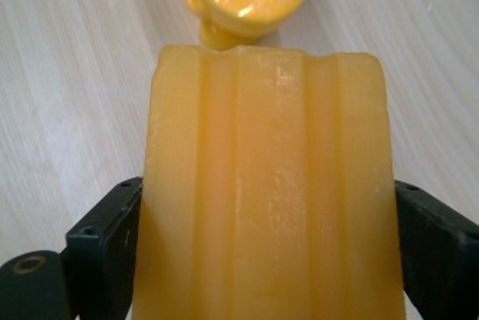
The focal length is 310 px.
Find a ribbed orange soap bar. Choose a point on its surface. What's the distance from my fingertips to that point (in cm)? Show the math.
Where the fingertips would meet: pixel (257, 188), depth ≈ 11.2 cm
Ribbed orange soap bar: pixel (269, 258), depth ≈ 7.7 cm
Ahead = object depth - fingertip depth = 7.7 - 11.2 = -3.5 cm
Right of the fingertips ≈ 0.0 cm
Down from the fingertips ≈ 1.5 cm
Total distance = sqrt(ahead^2 + right^2 + down^2) = sqrt((-3.5)^2 + 0.0^2 + 1.5^2) = 3.8 cm
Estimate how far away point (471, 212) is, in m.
0.19
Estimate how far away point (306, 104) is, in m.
0.09
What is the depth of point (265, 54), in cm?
8.8
